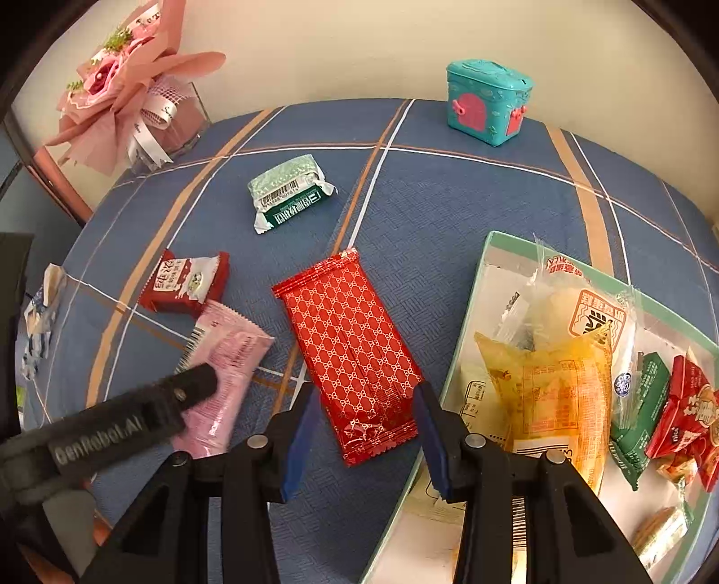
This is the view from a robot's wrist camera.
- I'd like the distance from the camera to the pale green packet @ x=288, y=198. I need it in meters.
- It's roughly 0.197 meters from the lens.
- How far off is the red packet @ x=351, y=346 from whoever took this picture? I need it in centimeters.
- Around 15.5 centimeters.
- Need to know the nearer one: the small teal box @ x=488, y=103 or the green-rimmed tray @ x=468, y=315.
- The green-rimmed tray.
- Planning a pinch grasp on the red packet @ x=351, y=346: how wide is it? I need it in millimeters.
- 55 millimeters wide.
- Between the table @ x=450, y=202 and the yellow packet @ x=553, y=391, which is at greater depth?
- The table lies farther out.
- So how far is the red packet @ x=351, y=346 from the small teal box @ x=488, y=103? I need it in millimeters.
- My estimate is 262 millimeters.
